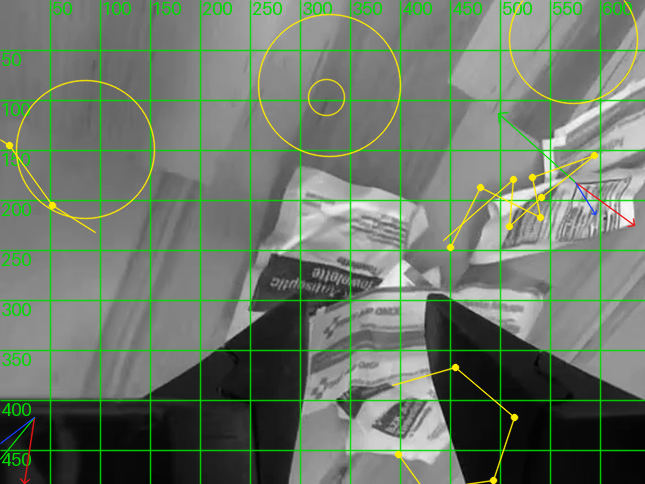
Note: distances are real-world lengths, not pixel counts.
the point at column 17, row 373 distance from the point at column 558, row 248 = 6.7 in
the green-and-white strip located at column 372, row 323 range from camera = 5.1 in
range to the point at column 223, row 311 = 4.8 in
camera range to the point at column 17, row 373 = 4.4 in
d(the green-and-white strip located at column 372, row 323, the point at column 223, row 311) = 1.7 in
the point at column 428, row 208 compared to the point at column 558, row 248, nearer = The point at column 428, row 208
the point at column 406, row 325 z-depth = 5.2 in
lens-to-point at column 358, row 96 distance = 4.1 in
